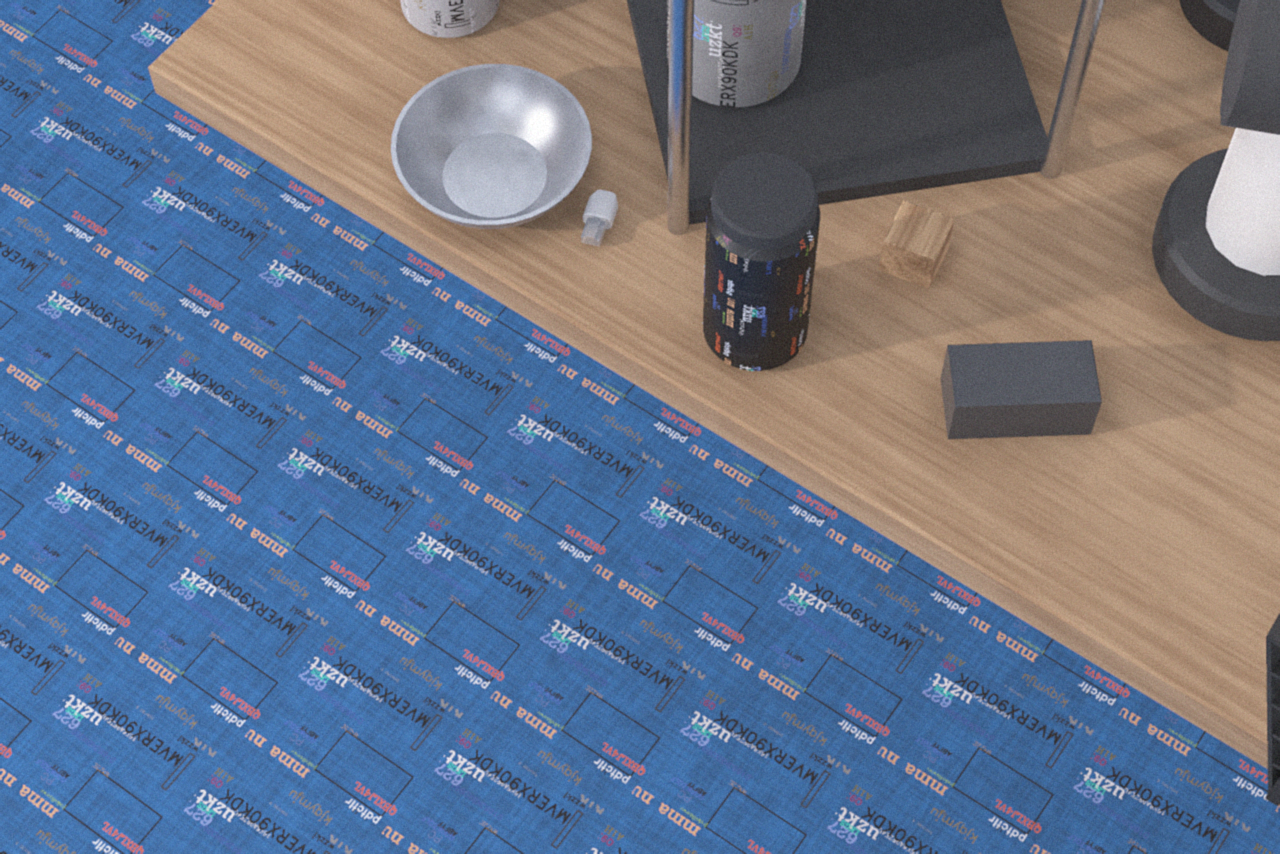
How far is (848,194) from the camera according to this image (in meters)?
1.370

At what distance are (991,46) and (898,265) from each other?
18.0cm

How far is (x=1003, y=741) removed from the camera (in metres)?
2.097

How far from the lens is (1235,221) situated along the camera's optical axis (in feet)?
4.212

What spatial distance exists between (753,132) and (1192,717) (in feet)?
1.454

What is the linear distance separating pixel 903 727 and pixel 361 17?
955mm

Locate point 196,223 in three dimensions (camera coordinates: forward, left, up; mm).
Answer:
(2398, 476, 218)

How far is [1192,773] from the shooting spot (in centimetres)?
208.0

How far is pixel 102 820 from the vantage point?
2.063 m

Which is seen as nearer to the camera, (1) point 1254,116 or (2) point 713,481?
(1) point 1254,116

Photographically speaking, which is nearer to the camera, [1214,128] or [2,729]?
[1214,128]

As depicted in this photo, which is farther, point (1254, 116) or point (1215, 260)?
point (1215, 260)

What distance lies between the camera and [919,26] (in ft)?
4.682

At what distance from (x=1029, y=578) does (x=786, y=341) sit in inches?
7.61

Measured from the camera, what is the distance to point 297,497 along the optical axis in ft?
7.319

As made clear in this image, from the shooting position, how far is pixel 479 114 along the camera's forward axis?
139.6cm

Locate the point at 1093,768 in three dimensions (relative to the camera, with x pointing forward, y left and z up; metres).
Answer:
(2.083, -0.423, -0.318)

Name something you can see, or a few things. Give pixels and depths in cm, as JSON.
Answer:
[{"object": "block", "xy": [1020, 389], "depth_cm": 126.2}]
